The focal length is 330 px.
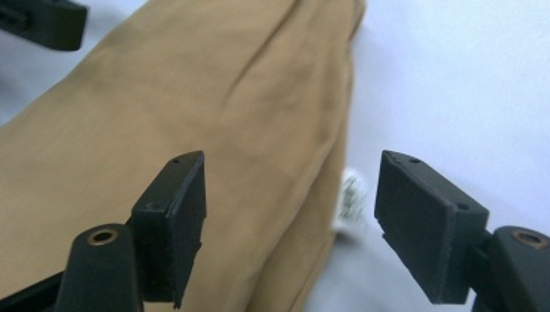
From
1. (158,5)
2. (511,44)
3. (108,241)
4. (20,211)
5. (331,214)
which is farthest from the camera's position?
(158,5)

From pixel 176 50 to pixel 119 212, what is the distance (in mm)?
106

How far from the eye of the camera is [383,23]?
18.6 centimetres

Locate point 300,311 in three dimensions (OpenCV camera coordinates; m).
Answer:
(0.008, 0.052, 0.108)

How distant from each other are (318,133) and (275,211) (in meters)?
0.042

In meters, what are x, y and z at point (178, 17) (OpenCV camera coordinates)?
(-0.061, -0.087, 0.201)

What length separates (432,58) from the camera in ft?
0.560

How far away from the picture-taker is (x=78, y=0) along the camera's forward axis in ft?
0.754

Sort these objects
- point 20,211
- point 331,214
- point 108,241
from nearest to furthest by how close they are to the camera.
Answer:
point 108,241 < point 331,214 < point 20,211

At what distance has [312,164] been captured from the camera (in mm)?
132

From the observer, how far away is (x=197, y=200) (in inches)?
3.46

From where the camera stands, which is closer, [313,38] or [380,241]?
[380,241]

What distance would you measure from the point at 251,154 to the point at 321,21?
3.51 inches

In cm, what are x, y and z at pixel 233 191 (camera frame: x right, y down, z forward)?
(-1.7, 1.5, 13.3)

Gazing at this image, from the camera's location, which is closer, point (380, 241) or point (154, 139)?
point (380, 241)

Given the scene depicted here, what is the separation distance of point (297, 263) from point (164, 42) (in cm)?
15.4

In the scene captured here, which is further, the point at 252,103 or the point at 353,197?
the point at 252,103

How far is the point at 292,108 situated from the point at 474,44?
0.102m

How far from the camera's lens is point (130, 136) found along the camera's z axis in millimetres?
164

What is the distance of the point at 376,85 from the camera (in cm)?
16.7

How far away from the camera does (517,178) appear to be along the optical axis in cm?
13.7

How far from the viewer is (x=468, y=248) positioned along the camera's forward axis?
70mm

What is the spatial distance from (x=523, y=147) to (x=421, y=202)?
0.098m
